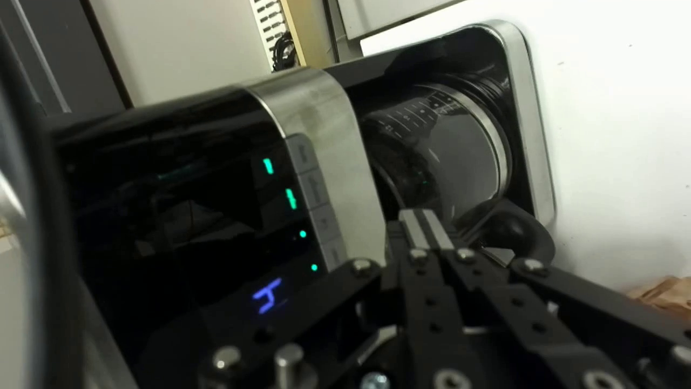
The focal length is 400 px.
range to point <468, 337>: 3.6 in
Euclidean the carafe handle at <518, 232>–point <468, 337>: 10.1 in
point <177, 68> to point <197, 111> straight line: 15.4 in
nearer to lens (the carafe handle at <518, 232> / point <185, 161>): point <185, 161>
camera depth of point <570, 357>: 3.1 in
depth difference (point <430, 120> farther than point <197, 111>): 5.8 in
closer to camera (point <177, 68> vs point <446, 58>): point <446, 58>
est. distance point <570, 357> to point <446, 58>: 12.7 in
